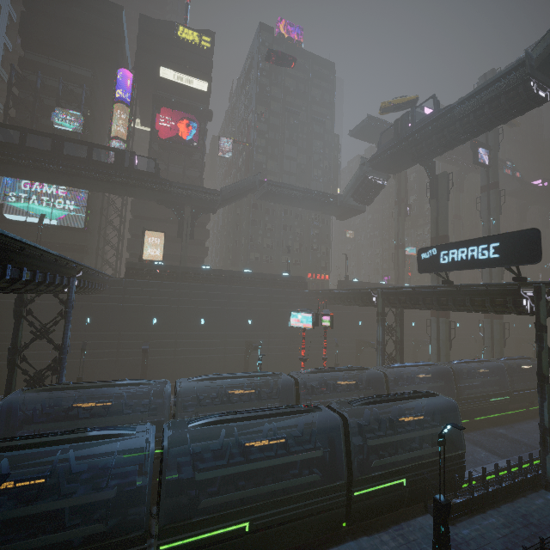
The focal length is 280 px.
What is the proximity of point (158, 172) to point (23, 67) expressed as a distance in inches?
1057

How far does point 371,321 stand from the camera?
147 ft

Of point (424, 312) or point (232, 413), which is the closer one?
point (232, 413)

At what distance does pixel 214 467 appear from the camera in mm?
11586

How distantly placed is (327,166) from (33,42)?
49847 mm

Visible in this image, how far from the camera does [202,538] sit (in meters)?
10.1

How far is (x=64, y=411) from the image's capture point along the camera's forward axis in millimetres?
15547

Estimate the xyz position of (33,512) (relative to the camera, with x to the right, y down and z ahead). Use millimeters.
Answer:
(-7464, 7358, 8516)

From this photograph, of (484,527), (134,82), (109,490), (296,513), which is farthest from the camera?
(134,82)

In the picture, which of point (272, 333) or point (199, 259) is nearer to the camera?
point (272, 333)

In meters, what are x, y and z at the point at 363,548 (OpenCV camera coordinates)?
(3.77, 11.61, 11.66)

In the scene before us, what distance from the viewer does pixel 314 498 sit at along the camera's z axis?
1198 cm

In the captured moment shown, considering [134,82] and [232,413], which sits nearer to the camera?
[232,413]

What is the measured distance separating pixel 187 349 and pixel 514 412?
37971 millimetres

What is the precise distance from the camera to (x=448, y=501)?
11.2m

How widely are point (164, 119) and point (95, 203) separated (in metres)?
16.8

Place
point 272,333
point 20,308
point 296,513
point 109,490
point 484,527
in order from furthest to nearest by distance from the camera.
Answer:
point 272,333, point 20,308, point 484,527, point 296,513, point 109,490

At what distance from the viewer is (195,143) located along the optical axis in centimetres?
4444

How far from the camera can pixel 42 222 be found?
31062 millimetres

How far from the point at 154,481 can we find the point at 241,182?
33811 mm

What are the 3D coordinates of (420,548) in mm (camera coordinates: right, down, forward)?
(6249, 11742, 11797)

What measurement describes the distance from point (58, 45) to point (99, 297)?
3844 cm

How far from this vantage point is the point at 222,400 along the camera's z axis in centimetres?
1773
